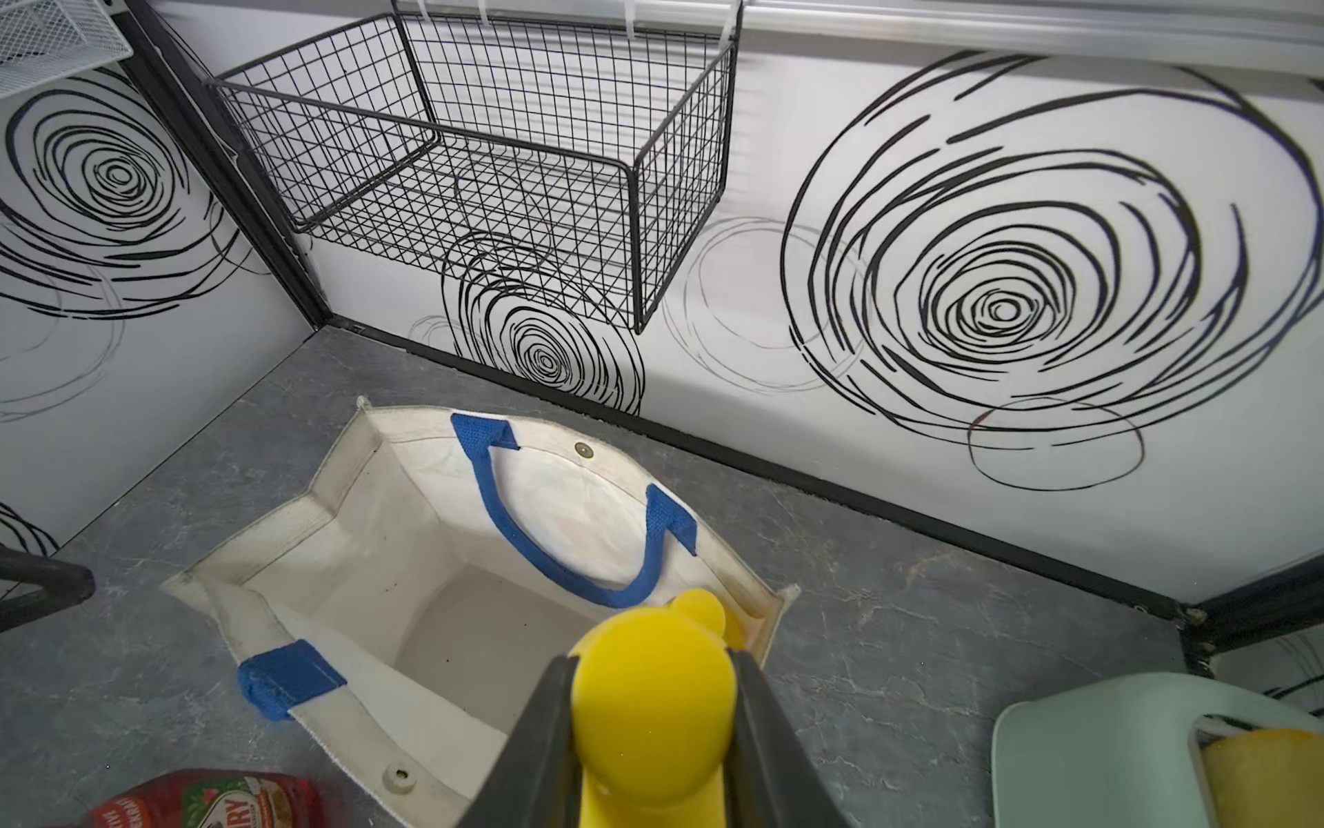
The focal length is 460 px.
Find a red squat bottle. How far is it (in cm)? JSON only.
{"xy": [186, 797], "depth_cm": 28.5}
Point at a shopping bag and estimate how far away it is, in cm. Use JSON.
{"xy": [471, 533], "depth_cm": 42.5}
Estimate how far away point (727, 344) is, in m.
0.496
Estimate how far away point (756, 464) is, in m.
0.575
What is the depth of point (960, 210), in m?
0.322
